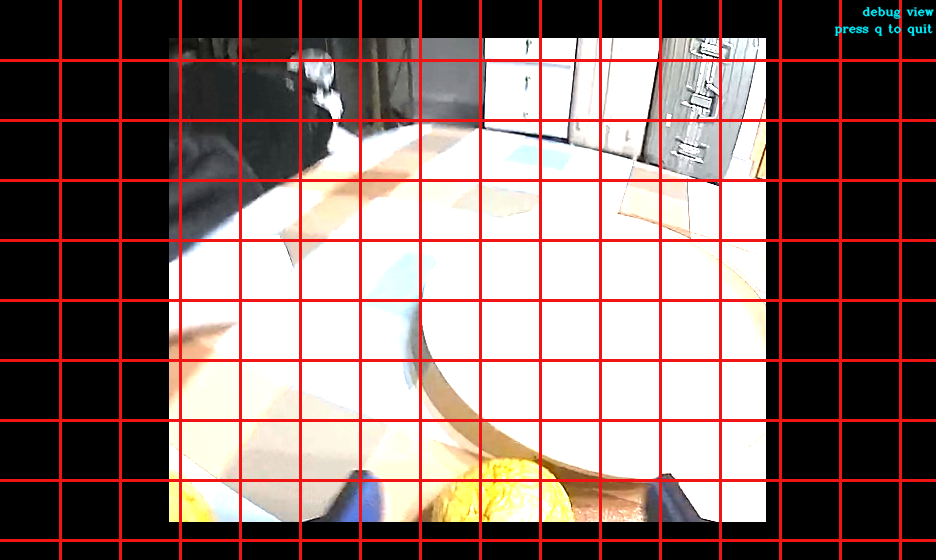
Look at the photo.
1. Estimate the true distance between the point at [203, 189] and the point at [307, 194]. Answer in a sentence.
The segment joining the point at [203, 189] and the point at [307, 194] has a length of 22.7 cm.
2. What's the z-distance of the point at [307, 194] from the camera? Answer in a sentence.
The camera is separated from the point at [307, 194] by 39.9 cm.
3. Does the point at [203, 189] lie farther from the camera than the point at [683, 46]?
no
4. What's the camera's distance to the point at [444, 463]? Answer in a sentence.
The point at [444, 463] is at a depth of 16.7 cm.
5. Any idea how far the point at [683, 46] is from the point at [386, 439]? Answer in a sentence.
distance from the point at [683, 46] to the point at [386, 439] is roughly 159.9 cm
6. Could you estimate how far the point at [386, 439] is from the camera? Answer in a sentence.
From the look of it, the point at [386, 439] is 17.8 cm from the camera.
